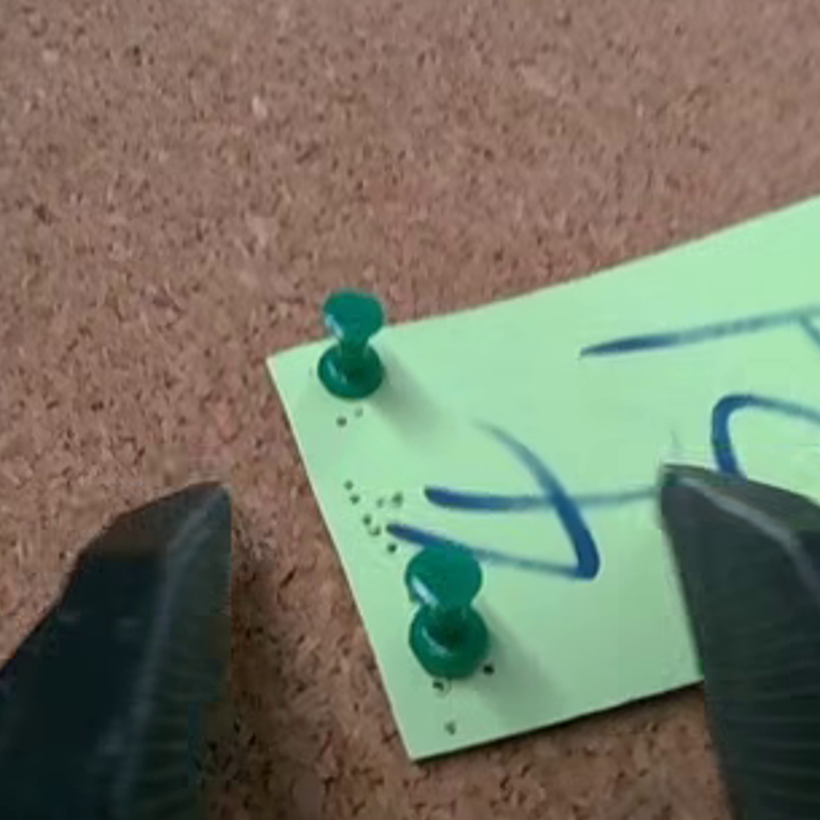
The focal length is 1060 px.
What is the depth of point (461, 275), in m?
0.131
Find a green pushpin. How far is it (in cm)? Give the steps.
Pixel: (447, 635)
Edge pixels: (444, 546), (450, 678)
Apparent span = √((450 - 444)² + (678 - 546)²) = 132 px
Actual span ≈ 1.2 cm
Distance = focal length × actual span / apparent span = 1060 × 1.2 / 132 = 9.6 cm
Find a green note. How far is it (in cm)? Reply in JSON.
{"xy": [799, 348], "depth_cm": 12.0}
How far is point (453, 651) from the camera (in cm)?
10.0
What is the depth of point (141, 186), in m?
0.142
